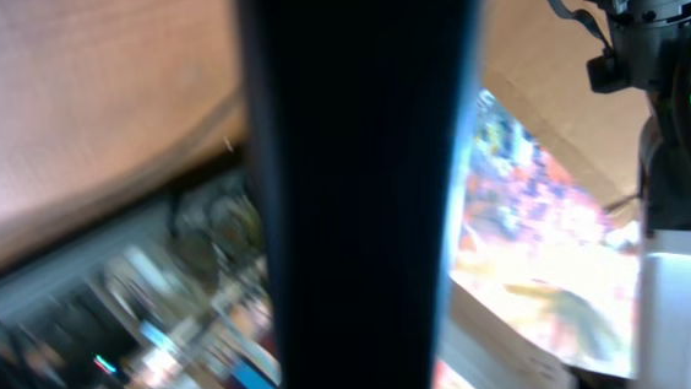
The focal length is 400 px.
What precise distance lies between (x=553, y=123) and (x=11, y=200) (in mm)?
804

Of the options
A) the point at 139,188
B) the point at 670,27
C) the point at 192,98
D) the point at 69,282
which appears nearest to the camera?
the point at 670,27

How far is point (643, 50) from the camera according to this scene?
19.4cm

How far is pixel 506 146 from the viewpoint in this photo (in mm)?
846

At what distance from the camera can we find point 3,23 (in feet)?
0.472

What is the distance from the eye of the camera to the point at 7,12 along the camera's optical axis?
142 mm

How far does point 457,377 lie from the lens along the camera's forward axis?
335 millimetres

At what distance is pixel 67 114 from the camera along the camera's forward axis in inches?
7.79

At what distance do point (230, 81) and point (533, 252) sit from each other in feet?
2.846

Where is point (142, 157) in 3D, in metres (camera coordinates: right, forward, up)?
(-0.139, 0.278, 0.025)

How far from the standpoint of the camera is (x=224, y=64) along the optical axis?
0.847 feet

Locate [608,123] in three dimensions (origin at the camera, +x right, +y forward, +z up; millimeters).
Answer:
(470, 692, 127)

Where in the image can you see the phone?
[359, 200]

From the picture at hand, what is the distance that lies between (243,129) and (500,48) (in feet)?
1.865

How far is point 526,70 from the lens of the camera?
724 millimetres

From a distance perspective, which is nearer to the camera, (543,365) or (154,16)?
(154,16)

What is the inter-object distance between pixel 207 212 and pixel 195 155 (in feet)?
0.202

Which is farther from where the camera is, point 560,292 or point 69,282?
point 560,292
